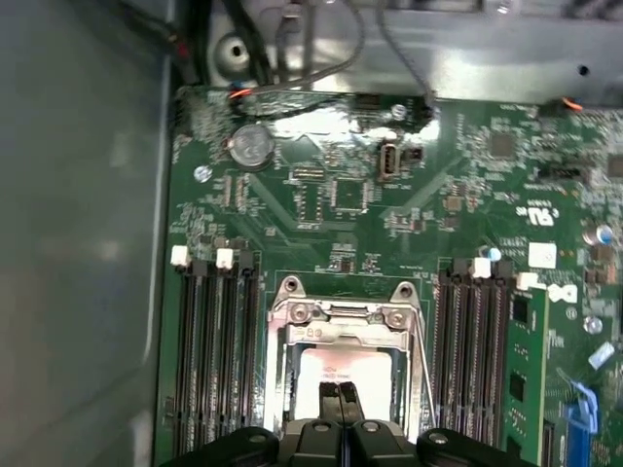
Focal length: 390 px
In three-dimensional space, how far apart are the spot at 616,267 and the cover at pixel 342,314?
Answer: 13.8 centimetres
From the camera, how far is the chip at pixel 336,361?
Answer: 17.9 centimetres
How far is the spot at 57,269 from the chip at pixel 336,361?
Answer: 11.9 centimetres
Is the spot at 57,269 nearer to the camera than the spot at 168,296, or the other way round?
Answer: the spot at 57,269
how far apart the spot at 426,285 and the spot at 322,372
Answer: 6.5 centimetres
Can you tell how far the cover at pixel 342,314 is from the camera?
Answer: 18.3 centimetres
